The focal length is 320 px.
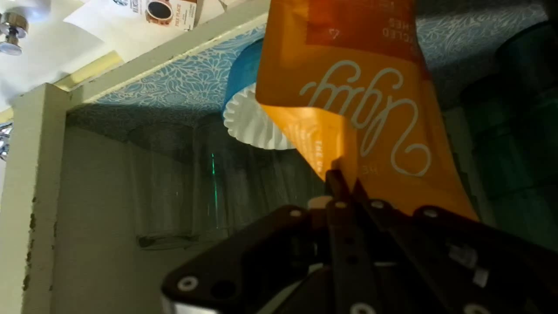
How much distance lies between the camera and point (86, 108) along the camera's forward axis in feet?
1.052

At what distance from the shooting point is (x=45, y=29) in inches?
27.50

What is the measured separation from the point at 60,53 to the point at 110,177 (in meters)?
0.607

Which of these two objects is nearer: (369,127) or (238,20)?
(369,127)

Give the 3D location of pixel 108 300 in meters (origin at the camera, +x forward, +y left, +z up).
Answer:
(0.308, 0.167, -0.138)

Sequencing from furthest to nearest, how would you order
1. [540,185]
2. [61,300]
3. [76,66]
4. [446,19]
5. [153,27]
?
1. [76,66]
2. [153,27]
3. [540,185]
4. [446,19]
5. [61,300]

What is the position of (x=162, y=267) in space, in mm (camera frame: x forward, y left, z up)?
(377, 140, -130)

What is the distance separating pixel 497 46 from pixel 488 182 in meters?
0.159

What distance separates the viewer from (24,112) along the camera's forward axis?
0.999ft

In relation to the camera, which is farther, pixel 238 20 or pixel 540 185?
pixel 540 185

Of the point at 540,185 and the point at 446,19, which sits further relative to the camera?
the point at 540,185

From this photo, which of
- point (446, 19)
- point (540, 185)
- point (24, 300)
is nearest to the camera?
point (24, 300)

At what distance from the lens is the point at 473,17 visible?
0.955ft

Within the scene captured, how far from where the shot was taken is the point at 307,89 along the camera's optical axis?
0.166 m

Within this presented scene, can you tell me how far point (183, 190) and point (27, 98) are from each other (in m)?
0.174

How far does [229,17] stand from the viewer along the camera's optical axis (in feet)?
0.851

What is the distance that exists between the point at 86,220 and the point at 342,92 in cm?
28.2

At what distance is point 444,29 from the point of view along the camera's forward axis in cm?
30.1

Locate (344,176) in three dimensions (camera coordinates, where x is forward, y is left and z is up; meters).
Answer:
(0.158, -0.031, -0.009)

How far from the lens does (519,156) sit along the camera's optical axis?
1.149ft

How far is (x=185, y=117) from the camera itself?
1.209 feet

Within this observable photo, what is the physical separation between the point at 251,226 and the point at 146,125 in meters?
0.305

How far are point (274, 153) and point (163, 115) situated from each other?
133mm
